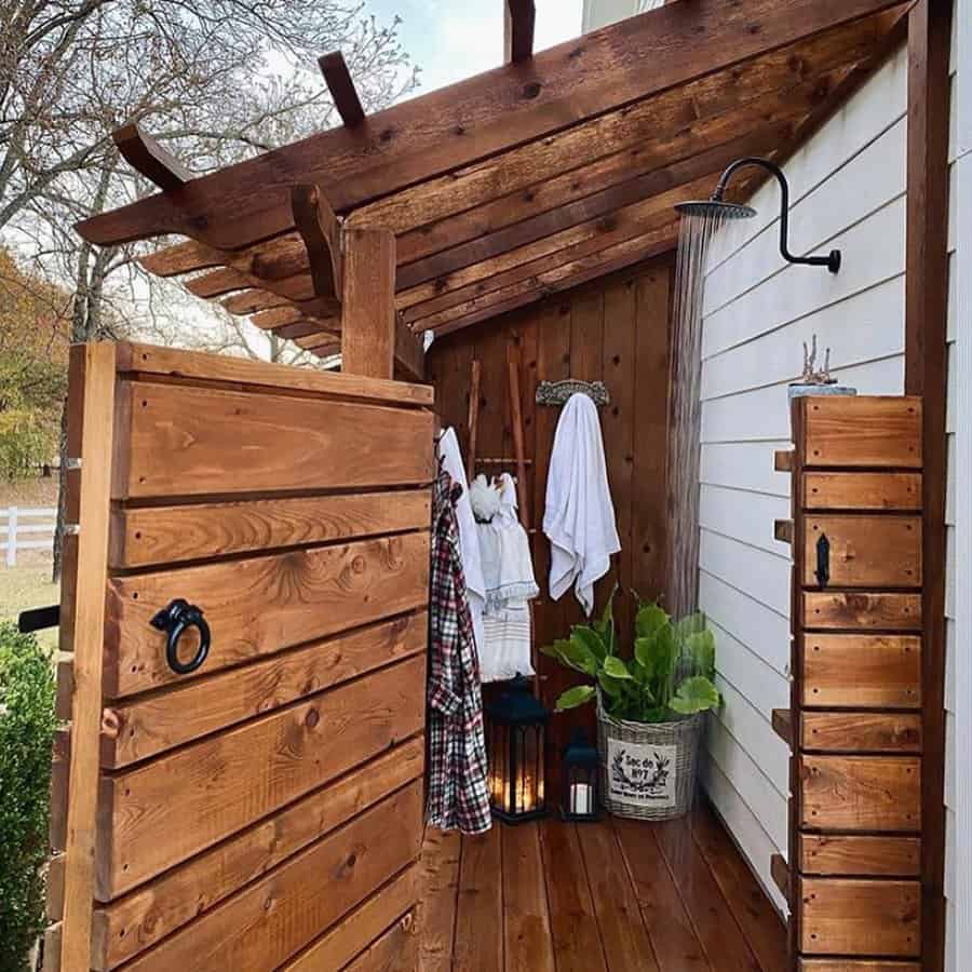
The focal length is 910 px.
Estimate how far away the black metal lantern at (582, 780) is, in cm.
361.5
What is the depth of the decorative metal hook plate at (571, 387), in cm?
418.8
